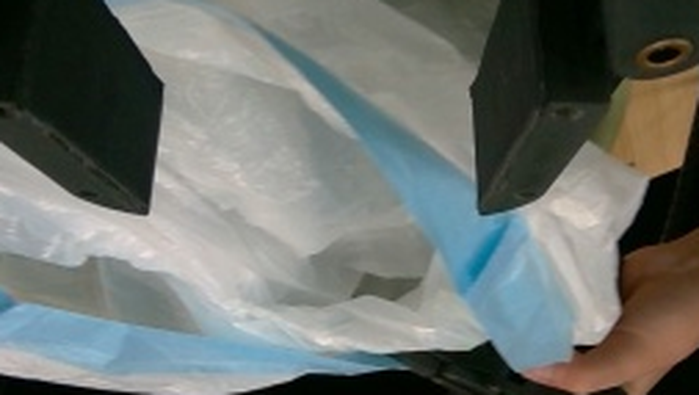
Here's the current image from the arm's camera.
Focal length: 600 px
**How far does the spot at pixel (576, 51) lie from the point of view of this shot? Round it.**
7 cm.

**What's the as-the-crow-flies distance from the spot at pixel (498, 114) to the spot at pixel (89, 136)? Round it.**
6 cm.

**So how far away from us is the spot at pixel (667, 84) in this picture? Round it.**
46 cm.

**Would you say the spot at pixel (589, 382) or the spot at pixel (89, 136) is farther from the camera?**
The spot at pixel (589, 382).

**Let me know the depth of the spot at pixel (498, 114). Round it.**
9 cm.

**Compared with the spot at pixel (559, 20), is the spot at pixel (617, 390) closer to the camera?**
Nope.

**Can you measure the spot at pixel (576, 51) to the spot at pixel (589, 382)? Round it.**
25 cm.

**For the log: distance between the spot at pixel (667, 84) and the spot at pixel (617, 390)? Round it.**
27 cm.

